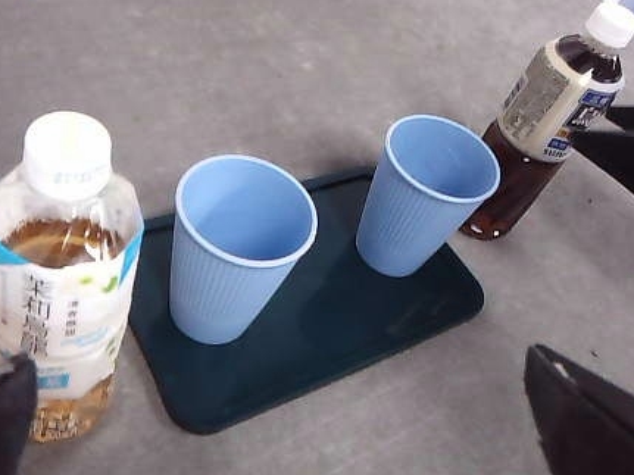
> From where this photo was taken, how far away is the point at (215, 143)?
[A] 57.5 cm
[B] 120.2 cm
[C] 27.5 cm
[A] 57.5 cm
> Find out if the point at (528, 140) is farther than 30 cm from the camera
[A] No
[B] Yes
[B] Yes
> Farther one, the point at (239, 16) or the point at (527, 387)?
[A] the point at (527, 387)
[B] the point at (239, 16)
[B] the point at (239, 16)
> Guess how far the point at (106, 71) is from the lens.
[A] 35.4 cm
[B] 58.7 cm
[B] 58.7 cm
> Tell me the depth offset from the point at (244, 346) to the point at (630, 284).
[A] 25.8 cm
[B] 17.1 cm
[B] 17.1 cm
> How far off is the point at (527, 387) from the point at (215, 143)?
[A] 134.1 cm
[B] 67.5 cm
[C] 95.2 cm
[D] 47.9 cm
[D] 47.9 cm
